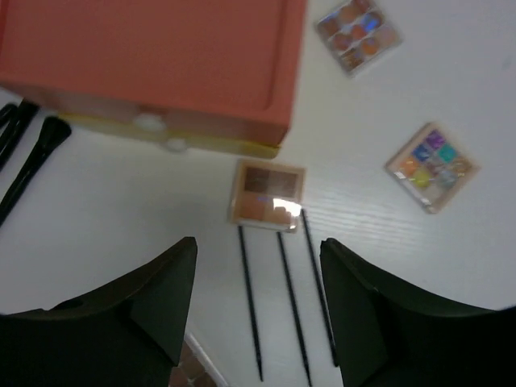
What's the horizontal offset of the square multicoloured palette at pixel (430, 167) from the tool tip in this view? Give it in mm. 178 to the right
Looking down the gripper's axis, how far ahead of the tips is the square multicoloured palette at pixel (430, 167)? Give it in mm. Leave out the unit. 156
